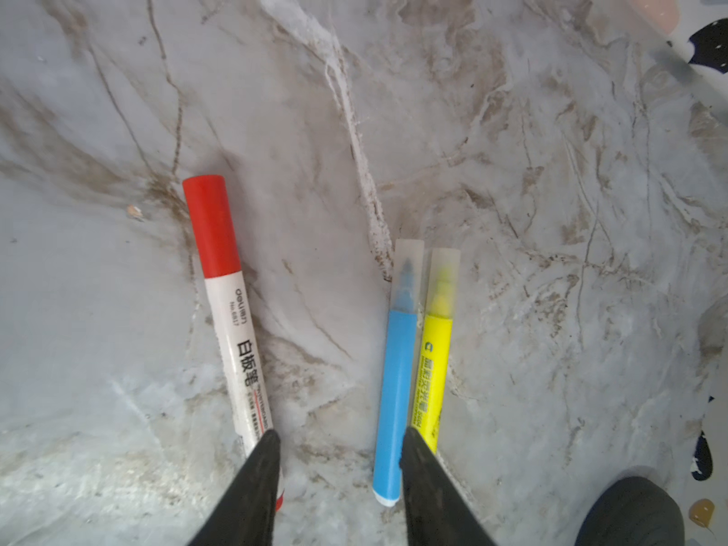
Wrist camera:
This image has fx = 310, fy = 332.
alignment offset from the gripper axis to the translucent pen cap seen at (410, 247): 34 mm right, 28 mm up
the translucent pen cap seen at (410, 247) forward offset from the gripper tips along the approach axis: 85 mm
